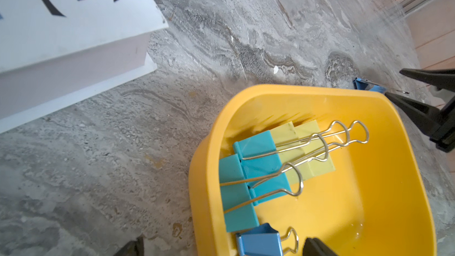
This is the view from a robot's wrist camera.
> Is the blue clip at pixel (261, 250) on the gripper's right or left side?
right
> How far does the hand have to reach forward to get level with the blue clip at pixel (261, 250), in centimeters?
1.8 centimeters
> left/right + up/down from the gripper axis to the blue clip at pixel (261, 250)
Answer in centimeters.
2.5 centimeters to the right and 3.3 centimeters down
